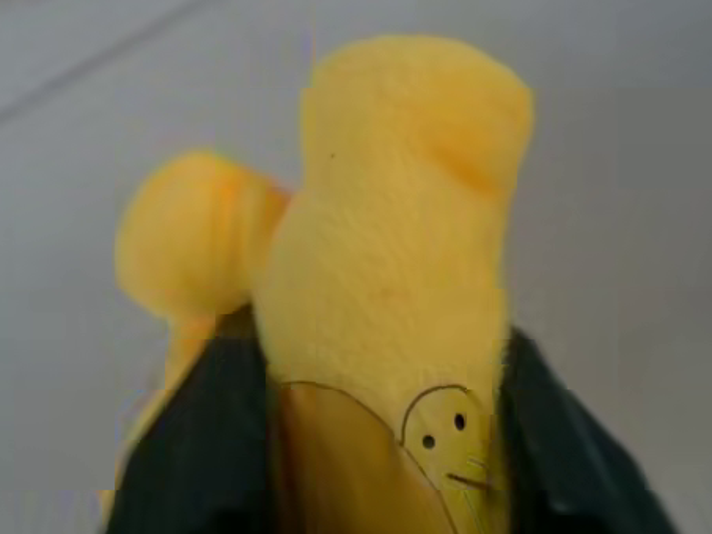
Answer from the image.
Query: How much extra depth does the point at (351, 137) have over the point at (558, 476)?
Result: 21 mm
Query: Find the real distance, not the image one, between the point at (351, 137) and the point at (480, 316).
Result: 28 mm
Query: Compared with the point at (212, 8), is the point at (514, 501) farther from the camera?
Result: Nope
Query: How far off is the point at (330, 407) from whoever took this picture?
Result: 67 mm
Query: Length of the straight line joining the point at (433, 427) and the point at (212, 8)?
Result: 223 mm
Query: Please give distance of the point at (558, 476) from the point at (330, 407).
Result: 24 mm
